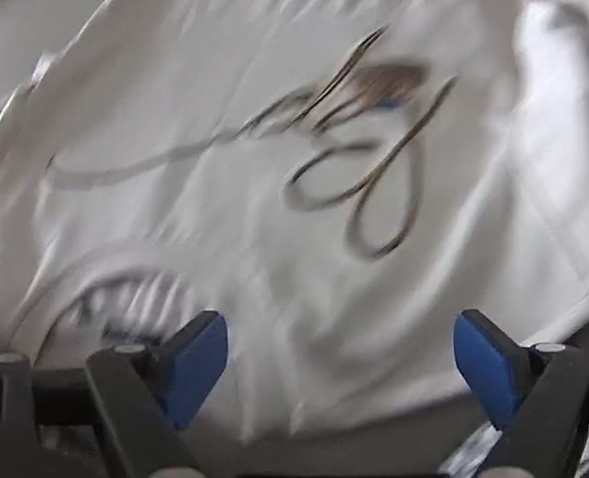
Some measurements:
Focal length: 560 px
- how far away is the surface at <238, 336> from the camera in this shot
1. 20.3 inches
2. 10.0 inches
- 2.
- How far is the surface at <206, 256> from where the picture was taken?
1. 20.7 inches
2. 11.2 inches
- 2.
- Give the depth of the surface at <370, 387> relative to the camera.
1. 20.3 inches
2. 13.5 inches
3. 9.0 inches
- 3.
